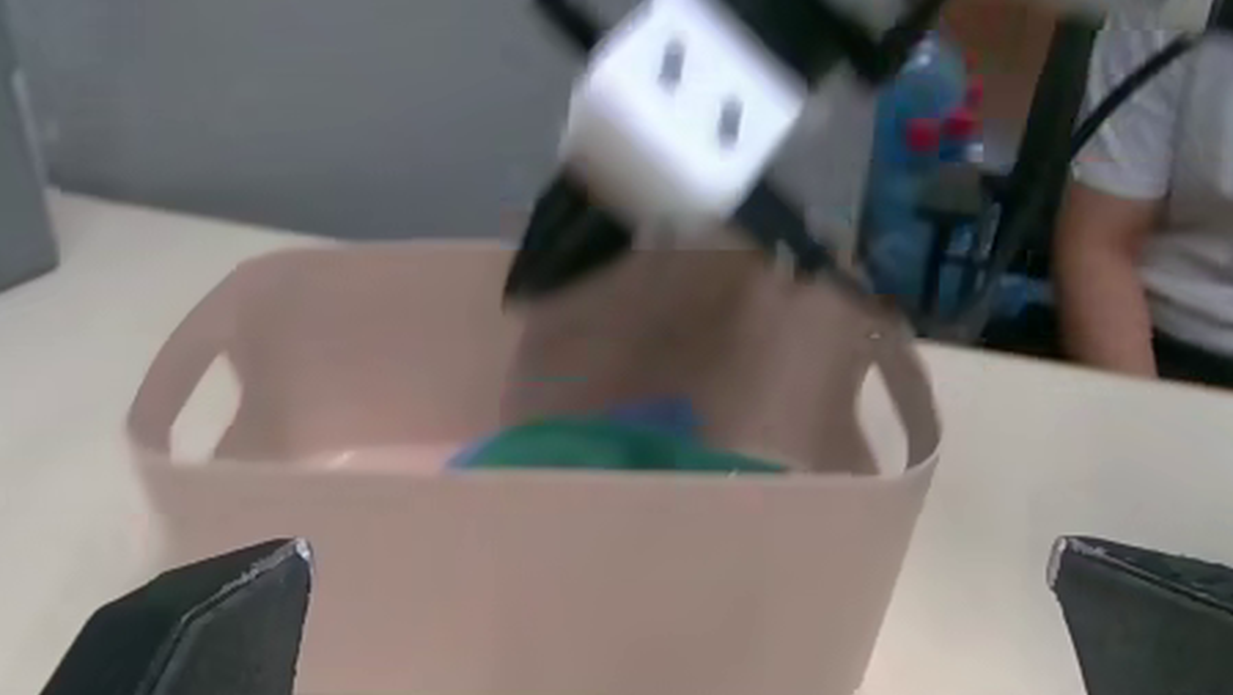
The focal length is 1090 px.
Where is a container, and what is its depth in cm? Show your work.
Pixel: (773, 613)
Edges: (137, 470), (925, 487)
Span in pixels = sqrt((925 - 137)^2 + (487 - 470)^2) = 788 px
Real span: about 21.1 cm
Depth = focal length * real span / span in pixels = 1090 * 21.1 / 788 = 29.2 cm
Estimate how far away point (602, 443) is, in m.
0.359
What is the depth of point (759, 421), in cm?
44.2
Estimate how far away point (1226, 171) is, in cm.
86.3
